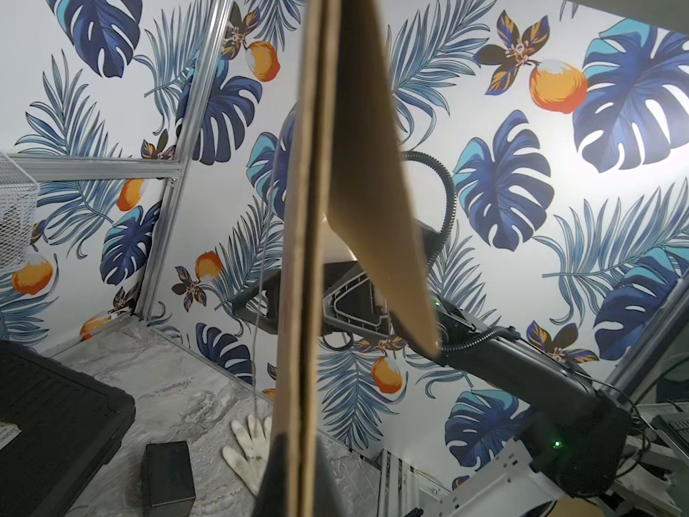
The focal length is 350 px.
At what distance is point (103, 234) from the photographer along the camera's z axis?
696mm

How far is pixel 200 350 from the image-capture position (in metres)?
0.935

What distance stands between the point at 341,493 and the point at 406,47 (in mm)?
842

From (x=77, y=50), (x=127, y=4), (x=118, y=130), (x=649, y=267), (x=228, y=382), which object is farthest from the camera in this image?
(x=228, y=382)

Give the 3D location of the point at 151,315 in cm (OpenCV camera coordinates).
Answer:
(-55.7, 15.4, 94.2)

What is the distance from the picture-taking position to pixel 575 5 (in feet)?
2.108

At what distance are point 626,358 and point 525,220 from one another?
0.985 feet

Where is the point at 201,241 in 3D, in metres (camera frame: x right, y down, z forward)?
(-0.376, -0.043, 0.869)

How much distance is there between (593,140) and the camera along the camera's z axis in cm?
67.3

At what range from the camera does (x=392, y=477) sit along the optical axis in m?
0.817

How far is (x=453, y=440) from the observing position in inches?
32.85

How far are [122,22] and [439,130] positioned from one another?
1.949ft

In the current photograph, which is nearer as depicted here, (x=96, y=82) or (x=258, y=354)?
(x=96, y=82)

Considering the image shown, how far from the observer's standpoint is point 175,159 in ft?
2.657

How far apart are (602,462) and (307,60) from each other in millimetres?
551

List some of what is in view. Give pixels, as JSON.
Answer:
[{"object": "bag", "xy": [298, 340]}]

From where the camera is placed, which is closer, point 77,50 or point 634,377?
point 77,50

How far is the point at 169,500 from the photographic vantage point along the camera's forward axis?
1.652 feet
